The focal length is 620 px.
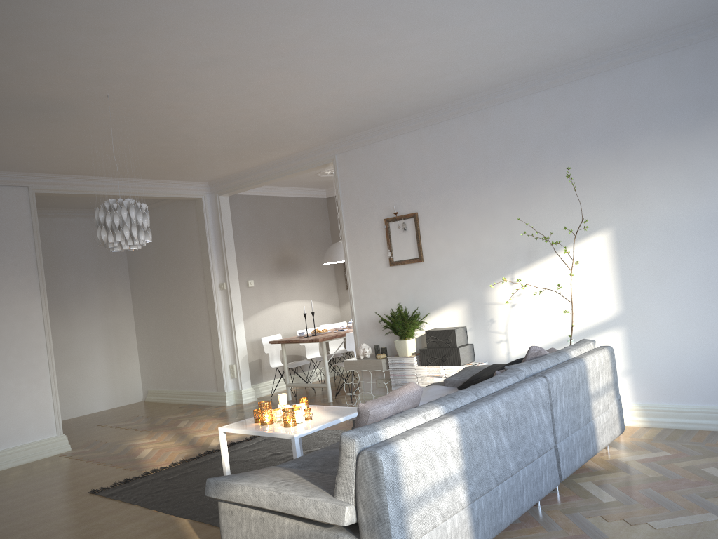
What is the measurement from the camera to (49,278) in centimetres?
820

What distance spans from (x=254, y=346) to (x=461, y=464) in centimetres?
579

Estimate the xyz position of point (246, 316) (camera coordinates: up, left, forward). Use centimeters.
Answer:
(-49, 147, 811)

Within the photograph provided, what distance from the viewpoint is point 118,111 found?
4.58m

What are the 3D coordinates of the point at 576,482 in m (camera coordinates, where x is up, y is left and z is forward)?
(-1.19, -1.28, 3.65)

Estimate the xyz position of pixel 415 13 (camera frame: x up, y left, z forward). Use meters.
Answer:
(1.50, -0.32, 3.51)

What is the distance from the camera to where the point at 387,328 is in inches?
231

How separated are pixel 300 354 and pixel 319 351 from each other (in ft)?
1.27

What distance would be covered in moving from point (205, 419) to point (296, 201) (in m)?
3.45

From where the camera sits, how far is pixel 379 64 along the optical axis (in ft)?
14.0

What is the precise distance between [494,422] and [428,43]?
2438 millimetres

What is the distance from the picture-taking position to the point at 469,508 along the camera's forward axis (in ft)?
8.83

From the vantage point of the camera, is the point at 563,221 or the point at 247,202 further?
the point at 247,202

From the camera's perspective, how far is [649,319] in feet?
15.0

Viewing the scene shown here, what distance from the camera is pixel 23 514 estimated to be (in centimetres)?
434

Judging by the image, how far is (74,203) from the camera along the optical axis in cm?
804

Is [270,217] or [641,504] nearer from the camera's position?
[641,504]

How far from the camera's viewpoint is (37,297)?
6.17m

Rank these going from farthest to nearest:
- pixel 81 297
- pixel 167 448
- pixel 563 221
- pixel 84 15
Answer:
pixel 81 297 > pixel 167 448 > pixel 563 221 > pixel 84 15

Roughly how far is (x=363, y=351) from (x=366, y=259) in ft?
3.10

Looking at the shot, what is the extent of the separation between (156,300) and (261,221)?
1843 mm

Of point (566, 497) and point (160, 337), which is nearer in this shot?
point (566, 497)

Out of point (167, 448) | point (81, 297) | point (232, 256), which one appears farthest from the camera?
point (81, 297)
